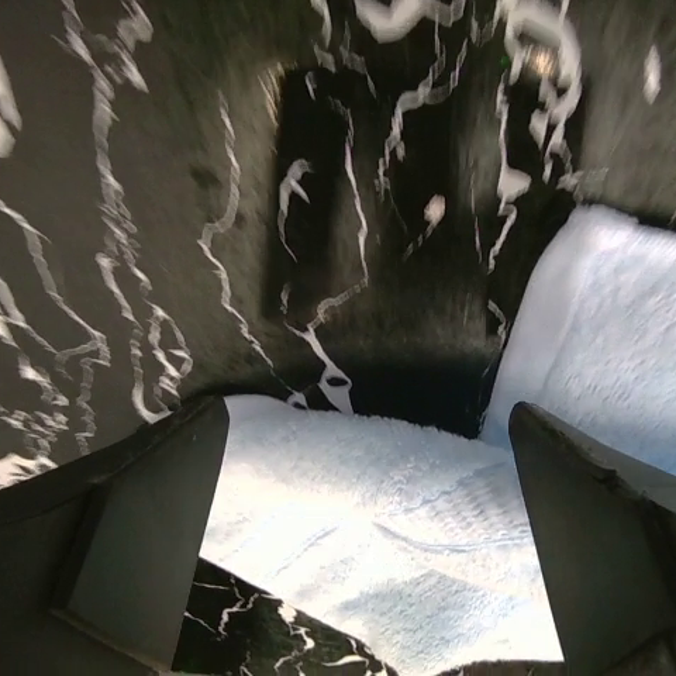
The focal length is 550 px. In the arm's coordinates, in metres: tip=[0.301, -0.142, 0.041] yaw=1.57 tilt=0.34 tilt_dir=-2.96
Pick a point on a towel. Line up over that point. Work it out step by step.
Towel: pixel (387, 527)
Spot straight below the gripper: (375, 355)
Offset right in the picture: about 0.006 m
Offset up in the picture: about -0.054 m
Picture right, in the arm's axes = (cos(yaw), sin(yaw)) = (cos(1.57), sin(1.57)) = (0.001, 1.000)
Picture up, in the arm's axes = (-sin(yaw), cos(yaw)) = (-1.000, 0.001)
Move = offset right * picture right + offset up * picture up = 0.006 * (0.001, 1.000) + (-0.054) * (-1.000, 0.001) = (0.054, 0.006) m
New position = tip + move = (0.301, -0.142) + (0.054, 0.006) = (0.355, -0.136) m
Length of the move = sqrt(0.054^2 + 0.006^2) = 0.054 m
Lined up before the move (within 0.02 m)? 0.054 >= 0.02, so no
